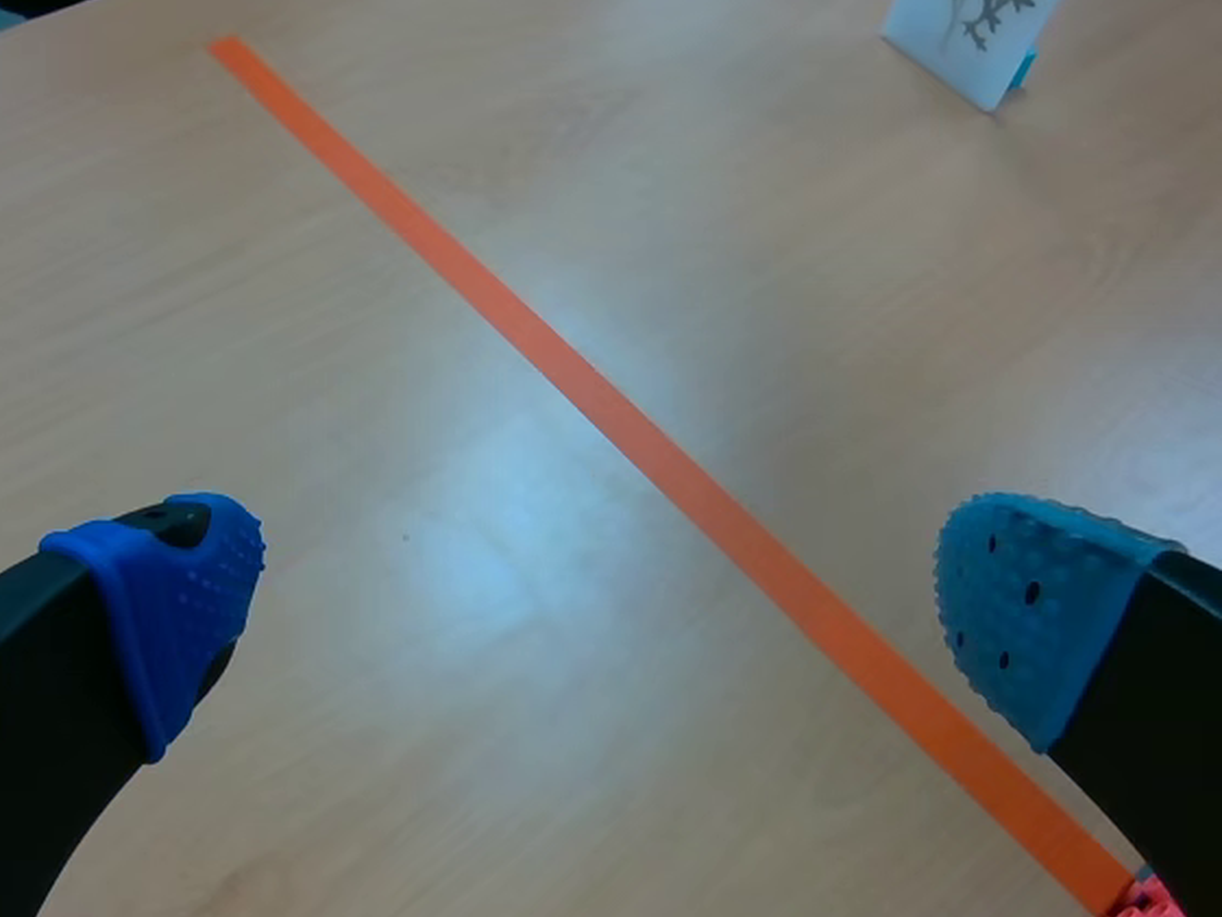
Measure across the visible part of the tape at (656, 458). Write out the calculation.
Physical size ≈ 55.7 cm
Opposite edges: (234, 38), (1115, 898)
Size in pixels = √((1115 − 234)² + (898 − 38)²) = 1231 px
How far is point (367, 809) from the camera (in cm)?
27.6
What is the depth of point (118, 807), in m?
0.277
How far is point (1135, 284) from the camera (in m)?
0.383
